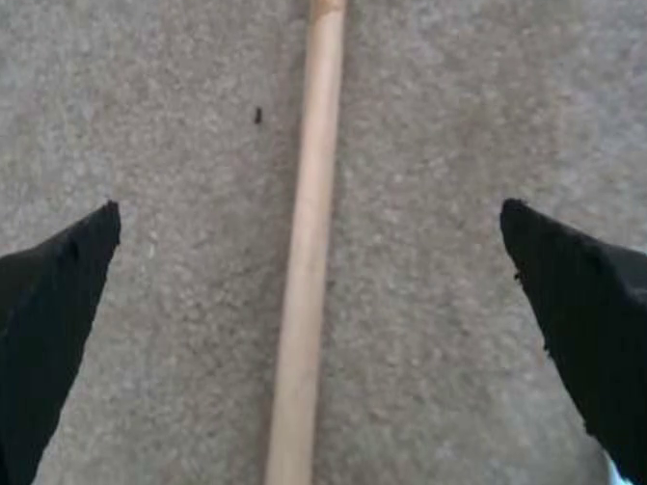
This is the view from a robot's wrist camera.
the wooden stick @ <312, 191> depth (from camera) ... 17.2cm
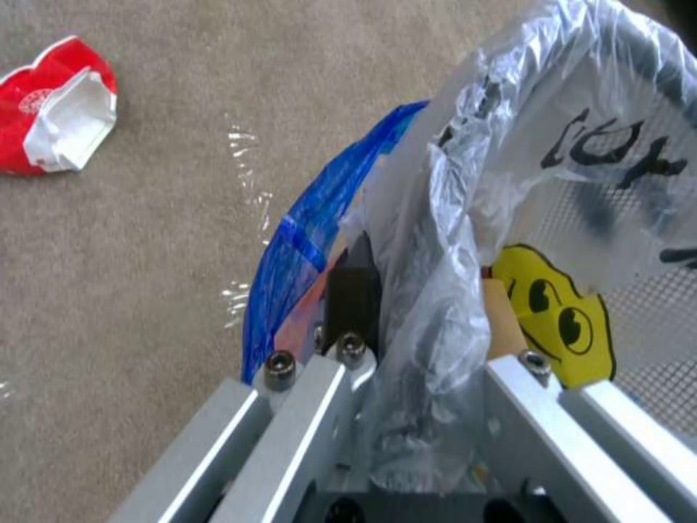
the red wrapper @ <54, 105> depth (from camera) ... 35.8cm
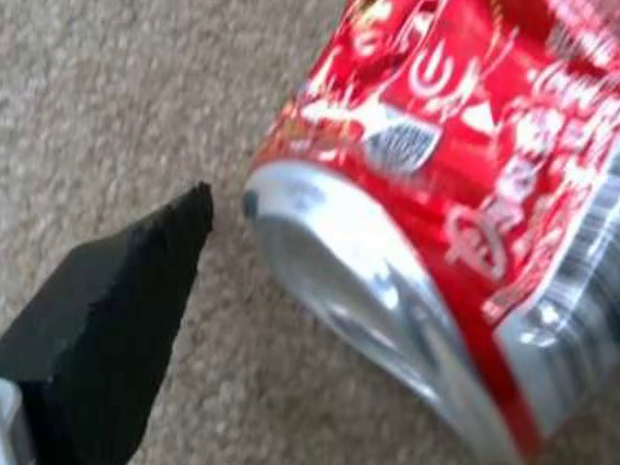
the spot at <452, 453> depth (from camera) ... 11.0cm
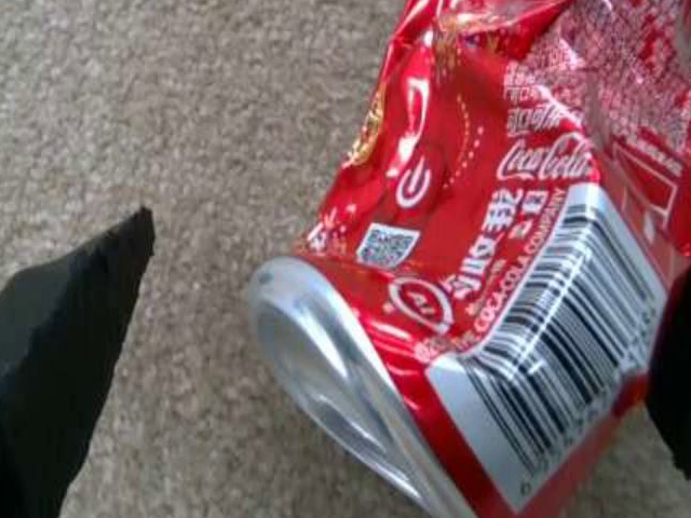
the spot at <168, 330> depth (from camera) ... 12.9cm
